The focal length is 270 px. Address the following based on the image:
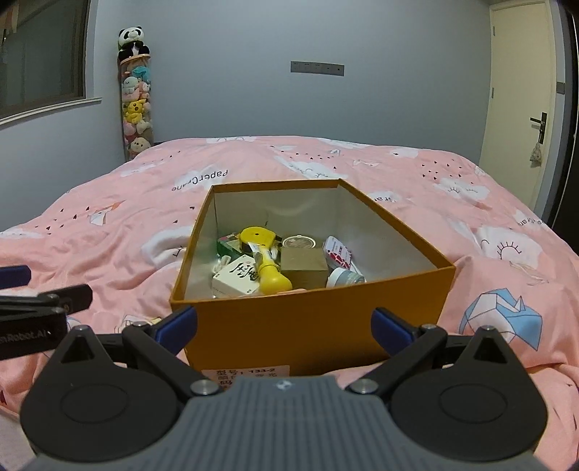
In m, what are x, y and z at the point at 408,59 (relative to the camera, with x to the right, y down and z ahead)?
(1.066, -1.588, 1.760)

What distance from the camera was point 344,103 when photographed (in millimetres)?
2022

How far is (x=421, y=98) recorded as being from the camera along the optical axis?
193.2cm

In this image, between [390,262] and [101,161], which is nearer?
[390,262]

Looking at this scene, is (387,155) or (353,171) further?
(387,155)

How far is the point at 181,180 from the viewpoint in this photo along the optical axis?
2.461 feet

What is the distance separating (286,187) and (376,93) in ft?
6.797

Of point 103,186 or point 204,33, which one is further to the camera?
point 204,33

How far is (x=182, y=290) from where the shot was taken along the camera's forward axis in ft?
0.608

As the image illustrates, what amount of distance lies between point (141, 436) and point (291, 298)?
14.0cm

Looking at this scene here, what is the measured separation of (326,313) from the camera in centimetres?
18.4

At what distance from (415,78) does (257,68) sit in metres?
1.366

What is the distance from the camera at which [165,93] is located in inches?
76.65

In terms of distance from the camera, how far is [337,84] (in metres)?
1.946

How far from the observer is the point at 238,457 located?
36 mm

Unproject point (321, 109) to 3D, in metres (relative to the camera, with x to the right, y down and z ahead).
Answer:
(0.309, -1.129, 2.061)

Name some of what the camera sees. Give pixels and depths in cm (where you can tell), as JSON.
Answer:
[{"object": "open orange cardboard box", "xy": [311, 318], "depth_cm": 18.4}, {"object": "yellow toy", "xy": [266, 261], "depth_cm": 33.3}, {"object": "brown cube box", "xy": [301, 266], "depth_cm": 33.6}, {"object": "round tin", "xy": [298, 241]}, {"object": "door", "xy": [521, 108]}, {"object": "white printed carton", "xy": [237, 277], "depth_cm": 33.8}]

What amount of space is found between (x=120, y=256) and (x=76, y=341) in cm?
42.7
